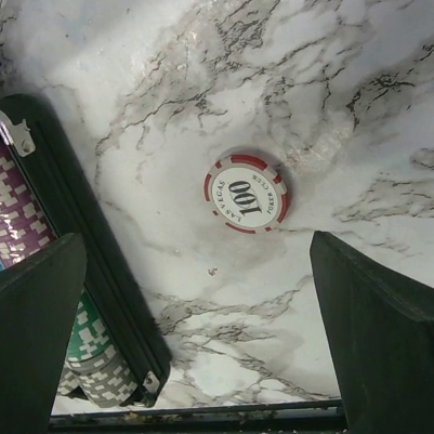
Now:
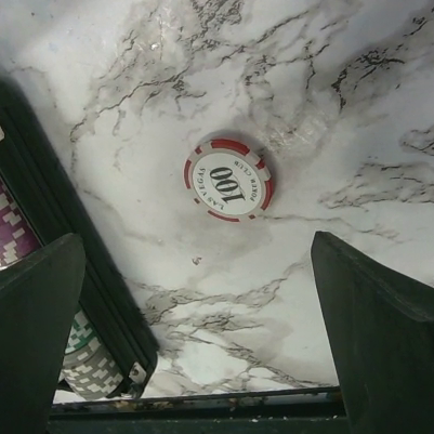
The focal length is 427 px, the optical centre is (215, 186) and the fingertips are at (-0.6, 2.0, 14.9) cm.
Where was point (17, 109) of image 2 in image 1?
[47, 124]
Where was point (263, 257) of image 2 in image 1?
[277, 268]
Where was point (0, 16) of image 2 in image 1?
[36, 37]
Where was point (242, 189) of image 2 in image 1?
[260, 202]
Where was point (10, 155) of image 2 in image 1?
[39, 166]
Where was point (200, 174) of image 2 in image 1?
[220, 188]
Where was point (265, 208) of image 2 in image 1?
[281, 221]
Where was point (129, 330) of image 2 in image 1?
[144, 339]
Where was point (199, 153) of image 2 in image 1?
[219, 167]
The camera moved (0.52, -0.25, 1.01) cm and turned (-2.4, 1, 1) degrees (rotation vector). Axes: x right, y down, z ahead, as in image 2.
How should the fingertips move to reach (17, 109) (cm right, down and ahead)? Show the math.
Match in image 1: (47, 124)
Lens distortion: small
Without the rotation = (47, 124) rotated by (2.4, -1, -1) degrees = (36, 108)
Parallax in x = 36 - 17 = 19 px
Pixels from centre = 36 - 215 = -179 px
Depth = (focal length * move right - pixels from centre * move ahead) / parallax = (427 * 0.52 - (-179) * 1.01) / 19 = (222.04 - (-180.79)) / 19 = 402.83 / 19 = 21.2 cm
Right of the camera = (x - centre x) * depth / focal length = (17 - 215) * 21.2 / 427 = -9.8 cm
Down from the camera = (y - centre y) * depth / focal length = (109 - 186) * 21.2 / 427 = -3.8 cm
From the fingertips = (right, down, depth) - fingertips = (-9.8, -3.8, 21.2) - (-0.6, 2.0, 14.9) = (-9.2, -5.8, 6.3) cm
If I closed now, would that point be between the fingertips? no
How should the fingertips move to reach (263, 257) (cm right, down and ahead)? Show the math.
Match in image 1: (277, 268)
Lens distortion: small
Without the rotation = (277, 268) rotated by (2.4, -1, -1) degrees = (270, 248)
Parallax in y = 248 - 257 = -9 px, too small to triangulate
Depth by eye ~ 20.8 cm
Right of the camera = (x - centre x) * depth / focal length = (263 - 215) * 20.8 / 427 = 2.3 cm
Down from the camera = (y - centre y) * depth / focal length = (257 - 186) * 20.8 / 427 = 3.5 cm
From the fingertips = (right, down, depth) - fingertips = (2.3, 3.5, 20.8) - (-0.6, 2.0, 14.9) = (2.9, 1.5, 5.9) cm
If I closed now, would that point be between the fingertips? no
